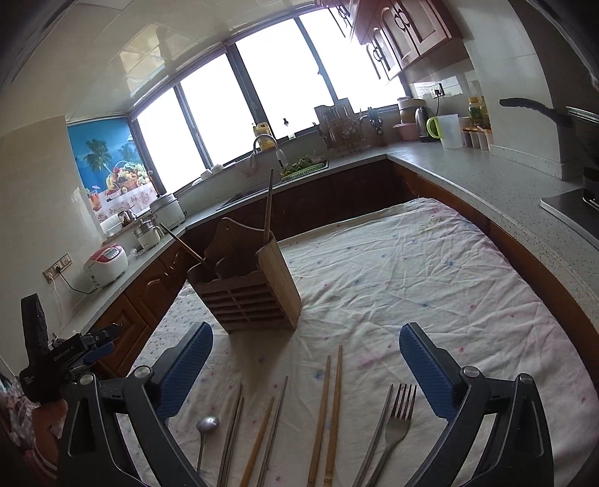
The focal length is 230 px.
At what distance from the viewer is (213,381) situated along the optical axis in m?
0.300

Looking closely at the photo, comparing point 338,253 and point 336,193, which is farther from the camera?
point 336,193

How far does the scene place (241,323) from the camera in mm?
371

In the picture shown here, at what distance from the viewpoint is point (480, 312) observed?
228 millimetres

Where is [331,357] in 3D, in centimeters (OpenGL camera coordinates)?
(3.5, -13.1, -27.9)

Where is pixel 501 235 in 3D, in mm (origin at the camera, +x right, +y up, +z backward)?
(375, 40, -318)

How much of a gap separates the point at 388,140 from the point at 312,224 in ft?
2.856

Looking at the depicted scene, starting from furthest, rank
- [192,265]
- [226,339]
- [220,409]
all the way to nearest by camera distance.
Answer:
[192,265]
[226,339]
[220,409]

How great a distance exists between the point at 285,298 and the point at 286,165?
4.841 feet

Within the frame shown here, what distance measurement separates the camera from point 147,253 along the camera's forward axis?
1.325 m

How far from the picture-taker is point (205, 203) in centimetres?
200.2

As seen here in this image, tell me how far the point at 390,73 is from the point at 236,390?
1746 mm

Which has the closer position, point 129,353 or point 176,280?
point 129,353

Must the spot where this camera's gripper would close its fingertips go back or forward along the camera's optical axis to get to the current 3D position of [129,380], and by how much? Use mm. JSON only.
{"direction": "back", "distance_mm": 75}

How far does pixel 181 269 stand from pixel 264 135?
3.663 feet

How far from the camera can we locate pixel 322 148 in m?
1.631

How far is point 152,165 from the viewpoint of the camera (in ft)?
6.476

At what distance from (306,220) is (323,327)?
1123 mm

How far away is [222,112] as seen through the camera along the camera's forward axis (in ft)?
5.752

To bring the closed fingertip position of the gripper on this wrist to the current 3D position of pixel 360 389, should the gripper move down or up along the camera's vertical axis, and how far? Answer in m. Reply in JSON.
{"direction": "down", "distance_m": 0.114}

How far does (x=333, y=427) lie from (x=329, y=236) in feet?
1.488

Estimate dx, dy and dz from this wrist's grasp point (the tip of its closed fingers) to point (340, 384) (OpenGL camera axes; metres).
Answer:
(0.040, -0.113, -0.108)

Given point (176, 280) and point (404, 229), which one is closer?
point (404, 229)

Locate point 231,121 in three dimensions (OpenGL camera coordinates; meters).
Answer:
(-0.679, 1.253, -1.796)

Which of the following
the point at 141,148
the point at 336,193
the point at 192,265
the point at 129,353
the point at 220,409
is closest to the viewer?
the point at 220,409

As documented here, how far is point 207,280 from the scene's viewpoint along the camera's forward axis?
365 millimetres

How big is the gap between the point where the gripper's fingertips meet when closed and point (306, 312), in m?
0.255
